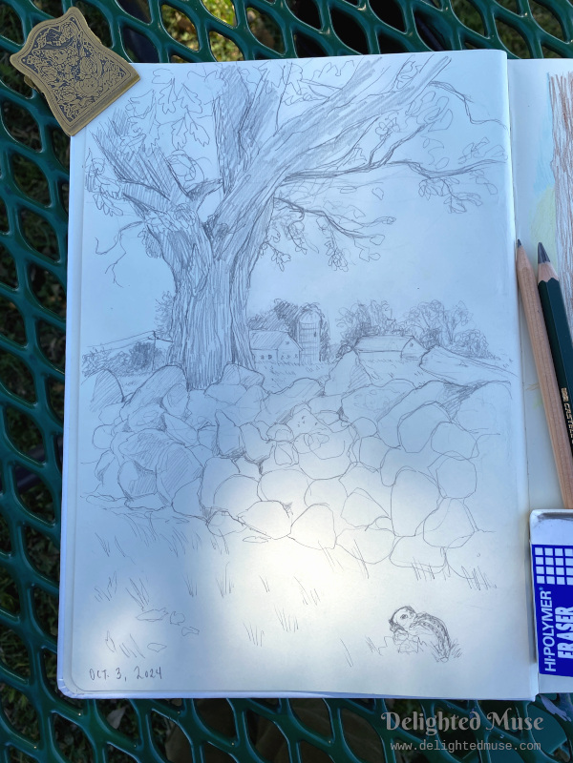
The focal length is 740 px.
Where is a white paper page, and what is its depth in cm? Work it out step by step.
Location: (301, 385)
Opposite edges: (291, 690), (310, 61)
Apparent span = √((310 - 291)² + (690 - 61)²) = 629 px
Real span ≈ 20.8 cm
Distance from the camera = focal length × real span / apparent span = 740 × 20.8 / 629 = 24.5 cm
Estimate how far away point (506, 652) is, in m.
0.231
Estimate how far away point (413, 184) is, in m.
0.247
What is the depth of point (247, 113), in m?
0.254
